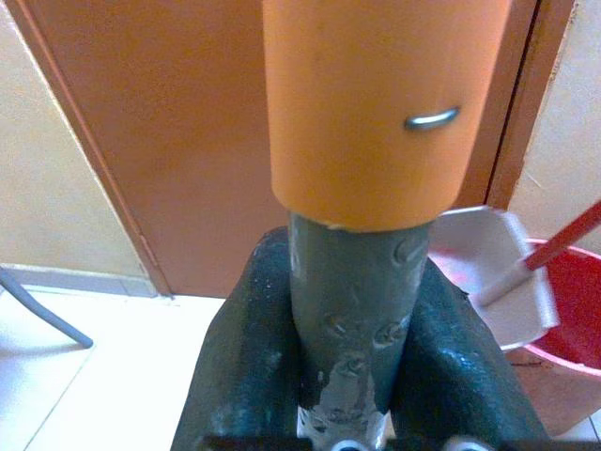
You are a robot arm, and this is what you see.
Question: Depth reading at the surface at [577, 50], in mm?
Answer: Roughly 535 mm

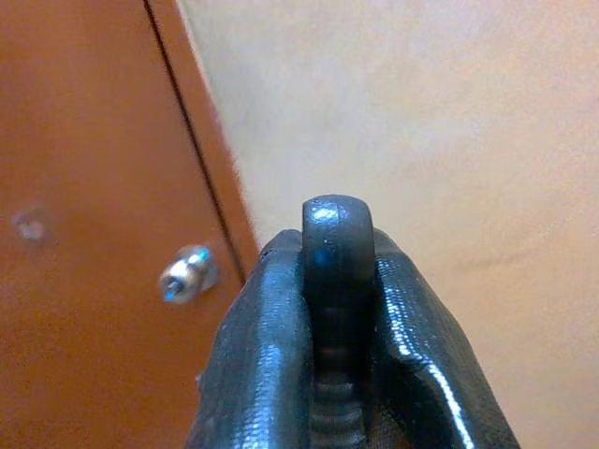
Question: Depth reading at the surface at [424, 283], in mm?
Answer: Roughly 72 mm

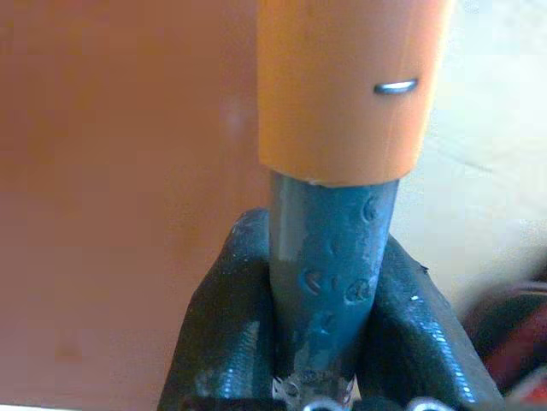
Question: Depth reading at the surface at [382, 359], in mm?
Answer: Roughly 62 mm

